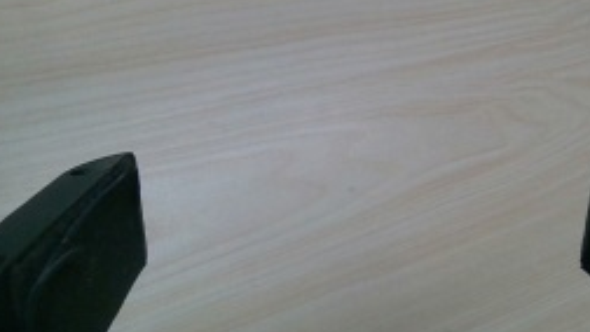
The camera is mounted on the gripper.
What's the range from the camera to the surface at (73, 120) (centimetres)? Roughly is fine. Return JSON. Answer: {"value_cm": 23}
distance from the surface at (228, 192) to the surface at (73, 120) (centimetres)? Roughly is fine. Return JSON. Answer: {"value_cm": 8}
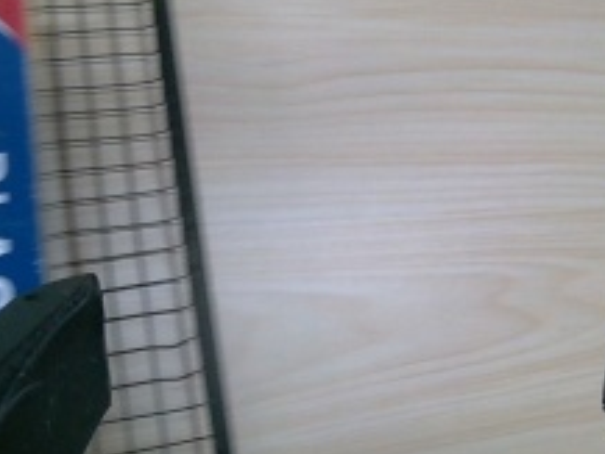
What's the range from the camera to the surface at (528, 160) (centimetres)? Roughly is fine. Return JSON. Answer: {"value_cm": 31}
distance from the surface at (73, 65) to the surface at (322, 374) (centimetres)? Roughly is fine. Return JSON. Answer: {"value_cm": 17}
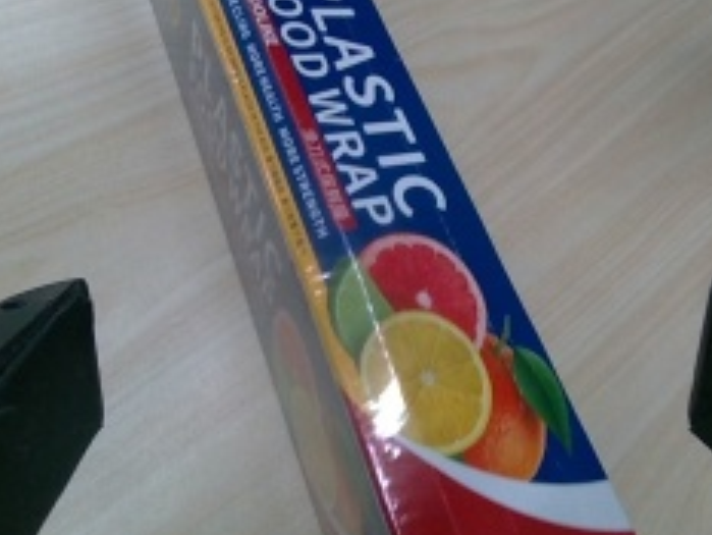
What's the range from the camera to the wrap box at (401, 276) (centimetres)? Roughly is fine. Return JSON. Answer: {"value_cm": 15}
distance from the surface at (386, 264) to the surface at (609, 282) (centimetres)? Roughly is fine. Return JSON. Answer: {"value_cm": 12}
